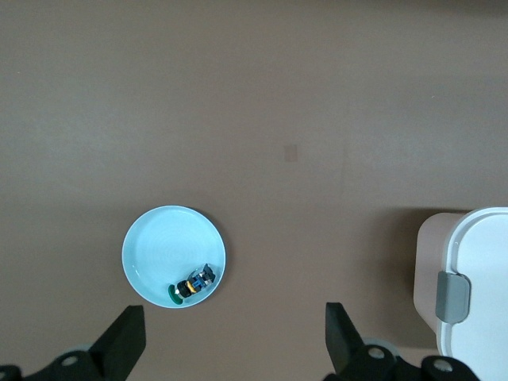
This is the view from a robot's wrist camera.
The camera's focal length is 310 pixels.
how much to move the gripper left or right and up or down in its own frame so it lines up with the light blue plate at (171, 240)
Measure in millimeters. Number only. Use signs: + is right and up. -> [-144, -55]
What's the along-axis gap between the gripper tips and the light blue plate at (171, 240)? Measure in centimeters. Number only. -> 38.8
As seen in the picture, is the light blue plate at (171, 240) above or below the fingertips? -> above
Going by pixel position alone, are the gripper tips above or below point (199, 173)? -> below
